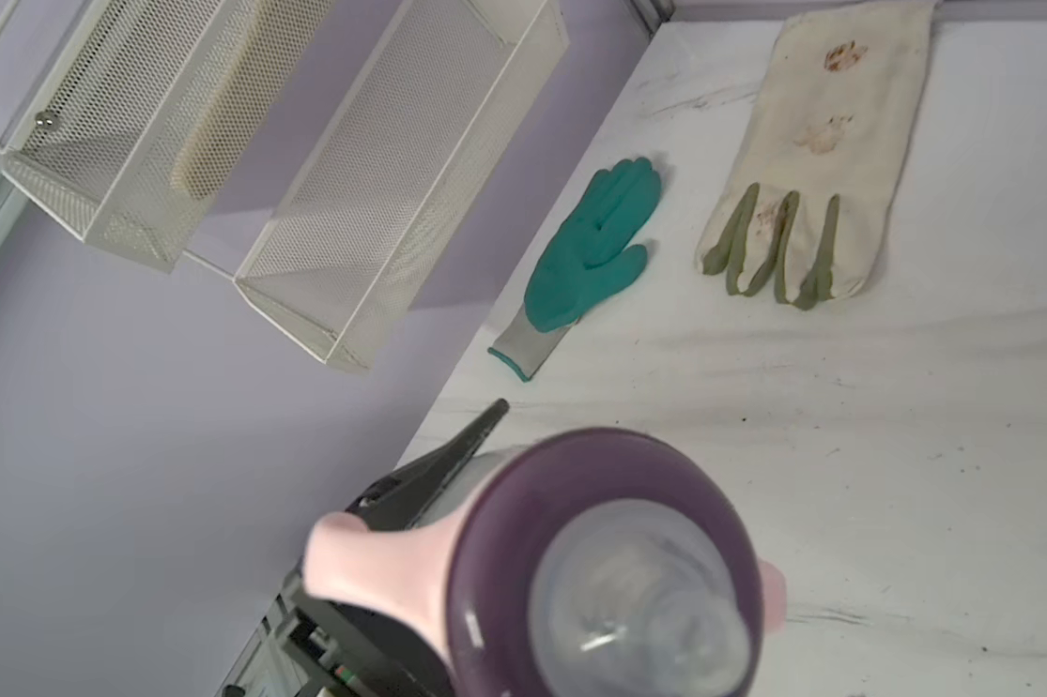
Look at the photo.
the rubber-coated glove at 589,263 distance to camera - 59.7 centimetres
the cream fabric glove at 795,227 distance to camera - 47.9 centimetres
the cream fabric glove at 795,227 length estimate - 23.7 centimetres
